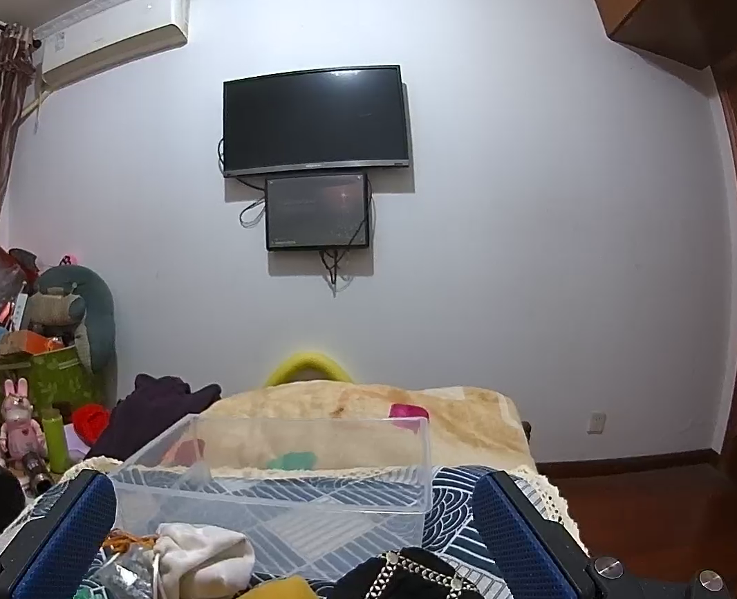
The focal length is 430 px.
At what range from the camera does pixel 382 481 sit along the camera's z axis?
1.354 feet

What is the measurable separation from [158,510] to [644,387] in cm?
200.4

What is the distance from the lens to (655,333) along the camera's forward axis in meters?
1.618

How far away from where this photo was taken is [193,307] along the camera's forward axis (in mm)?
1677

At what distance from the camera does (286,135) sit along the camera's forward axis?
155.4cm

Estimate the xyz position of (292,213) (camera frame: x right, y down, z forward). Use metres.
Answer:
(-0.277, -0.326, 1.568)

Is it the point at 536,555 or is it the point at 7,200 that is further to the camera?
the point at 7,200

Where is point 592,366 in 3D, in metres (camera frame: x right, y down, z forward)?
(0.973, 0.249, 1.642)

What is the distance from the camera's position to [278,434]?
0.409 m

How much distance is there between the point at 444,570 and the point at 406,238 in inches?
57.49

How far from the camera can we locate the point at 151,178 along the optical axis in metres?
1.641

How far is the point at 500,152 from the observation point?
1595mm

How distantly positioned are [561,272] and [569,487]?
2.977 feet

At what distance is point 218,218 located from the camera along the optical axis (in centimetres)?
164.8

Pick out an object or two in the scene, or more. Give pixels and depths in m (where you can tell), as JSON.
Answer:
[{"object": "TV", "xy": [314, 121], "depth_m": 1.548}, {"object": "clear plastic bin", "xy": [290, 487]}, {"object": "beige blanket", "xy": [359, 411]}, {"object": "white drawstring pouch", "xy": [200, 564], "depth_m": 0.197}]

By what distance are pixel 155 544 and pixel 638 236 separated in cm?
196.8

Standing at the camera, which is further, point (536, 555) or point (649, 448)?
point (649, 448)

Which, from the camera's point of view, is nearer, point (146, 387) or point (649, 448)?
point (146, 387)
